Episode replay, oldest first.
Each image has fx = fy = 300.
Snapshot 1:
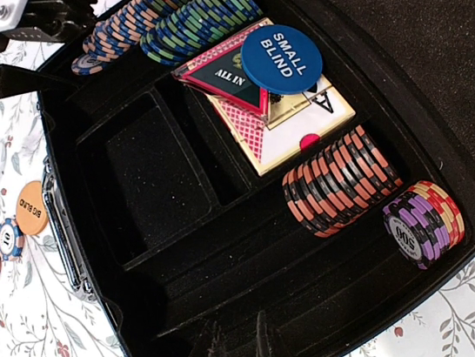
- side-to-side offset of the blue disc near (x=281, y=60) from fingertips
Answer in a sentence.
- It's 0.025 metres right.
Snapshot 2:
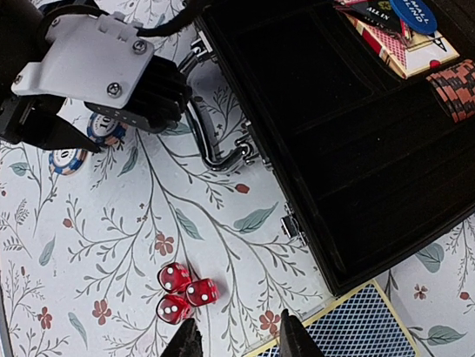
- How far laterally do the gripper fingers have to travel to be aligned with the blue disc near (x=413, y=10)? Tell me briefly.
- For the blue disc near (x=413, y=10): 0.144 metres right.
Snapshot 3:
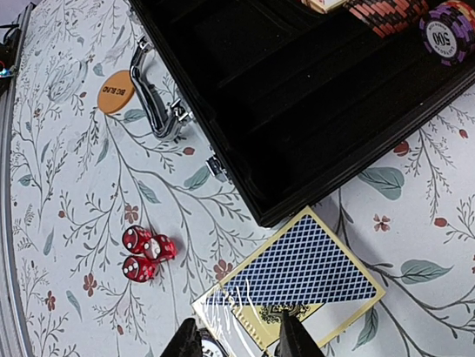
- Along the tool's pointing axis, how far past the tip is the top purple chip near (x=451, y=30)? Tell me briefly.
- 0.096 metres or so.
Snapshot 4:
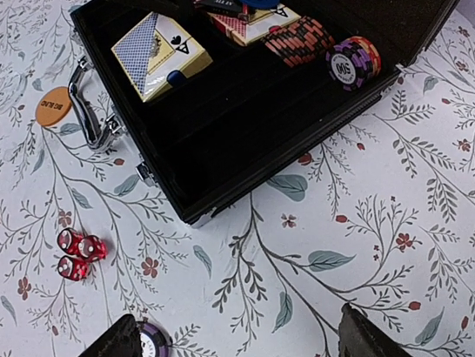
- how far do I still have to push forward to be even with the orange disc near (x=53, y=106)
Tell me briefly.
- 0.205 metres or so.
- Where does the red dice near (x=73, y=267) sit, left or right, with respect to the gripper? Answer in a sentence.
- For the red dice near (x=73, y=267), it's left.
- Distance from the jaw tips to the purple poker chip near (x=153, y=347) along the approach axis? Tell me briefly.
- About 0.043 metres, forward only.
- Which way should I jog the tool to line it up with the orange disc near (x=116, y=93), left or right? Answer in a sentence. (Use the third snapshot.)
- I'm going with left.
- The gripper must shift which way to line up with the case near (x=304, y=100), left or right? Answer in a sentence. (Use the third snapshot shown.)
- For the case near (x=304, y=100), it's right.
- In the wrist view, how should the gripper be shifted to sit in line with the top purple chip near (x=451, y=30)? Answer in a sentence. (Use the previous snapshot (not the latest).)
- Correction is 0.131 metres right and 0.112 metres up.
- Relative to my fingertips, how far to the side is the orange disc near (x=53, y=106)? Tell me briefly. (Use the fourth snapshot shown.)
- Estimate: 0.188 metres left.
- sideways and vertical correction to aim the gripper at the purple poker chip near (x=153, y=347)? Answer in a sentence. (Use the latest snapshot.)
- It needs 0.056 metres left and 0.086 metres down.
